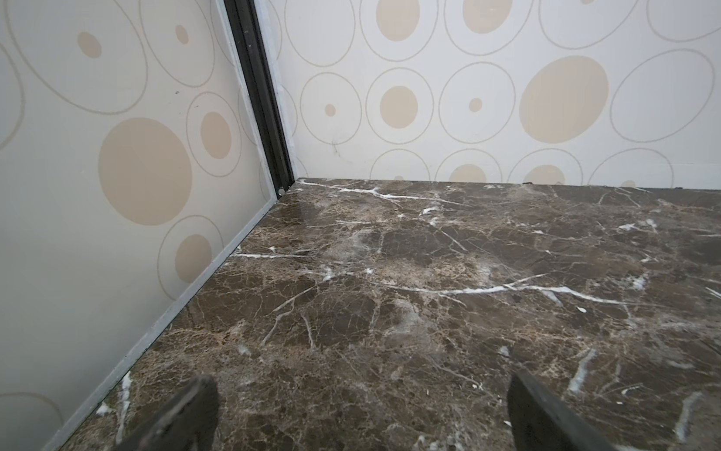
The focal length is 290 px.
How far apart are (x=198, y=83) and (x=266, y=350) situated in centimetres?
31.6

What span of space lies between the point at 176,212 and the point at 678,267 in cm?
51.9

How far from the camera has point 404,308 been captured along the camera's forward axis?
262mm

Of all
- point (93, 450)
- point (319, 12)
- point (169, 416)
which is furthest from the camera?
point (319, 12)

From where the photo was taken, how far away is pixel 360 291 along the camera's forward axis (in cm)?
28.4

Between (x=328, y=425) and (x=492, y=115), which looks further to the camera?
(x=492, y=115)

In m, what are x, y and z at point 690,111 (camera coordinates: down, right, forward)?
(-0.136, 0.422, 0.366)

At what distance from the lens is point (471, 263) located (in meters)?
0.299

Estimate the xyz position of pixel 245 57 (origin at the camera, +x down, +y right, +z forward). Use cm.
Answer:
(-22.9, -16.7, 43.0)

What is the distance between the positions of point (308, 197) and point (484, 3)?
33.0cm

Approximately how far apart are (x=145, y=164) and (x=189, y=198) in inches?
2.49

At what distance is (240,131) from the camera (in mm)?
448

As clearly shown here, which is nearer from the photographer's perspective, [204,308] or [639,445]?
[639,445]

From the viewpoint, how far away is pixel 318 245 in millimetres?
348

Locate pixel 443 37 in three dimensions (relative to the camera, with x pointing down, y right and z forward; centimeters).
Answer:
(-23.5, 11.1, 39.0)

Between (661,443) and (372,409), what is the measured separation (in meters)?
0.169

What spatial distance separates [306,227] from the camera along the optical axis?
0.383 m

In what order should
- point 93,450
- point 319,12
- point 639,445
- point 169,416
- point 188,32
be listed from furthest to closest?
point 319,12 > point 188,32 > point 93,450 > point 639,445 > point 169,416

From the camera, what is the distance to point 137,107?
296 mm

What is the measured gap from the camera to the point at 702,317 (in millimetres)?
225

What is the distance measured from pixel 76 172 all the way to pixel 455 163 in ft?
1.486

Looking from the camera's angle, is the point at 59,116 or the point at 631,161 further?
the point at 631,161

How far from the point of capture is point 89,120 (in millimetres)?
257
